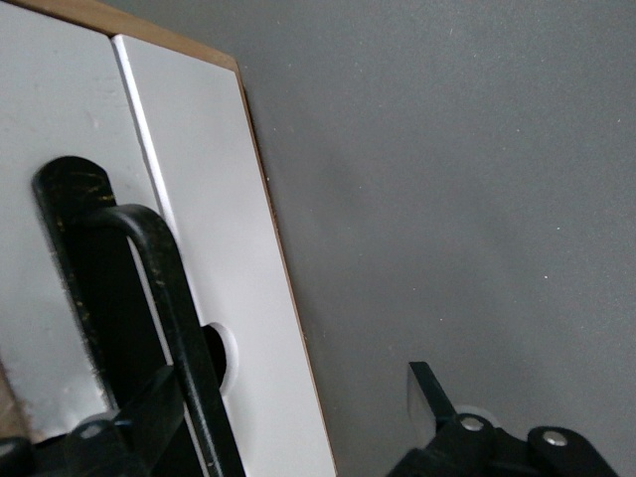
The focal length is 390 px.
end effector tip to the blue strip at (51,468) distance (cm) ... not in this picture
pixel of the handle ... (169,298)
